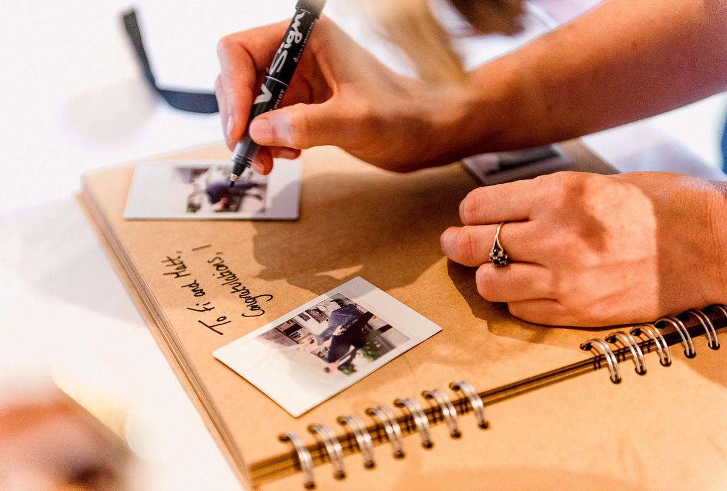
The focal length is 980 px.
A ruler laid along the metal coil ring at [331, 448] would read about 25 millimeters.
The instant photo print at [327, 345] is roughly 45 millimeters across.
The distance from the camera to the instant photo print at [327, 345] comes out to 464 millimeters.
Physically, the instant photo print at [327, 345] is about 90 millimeters in length.
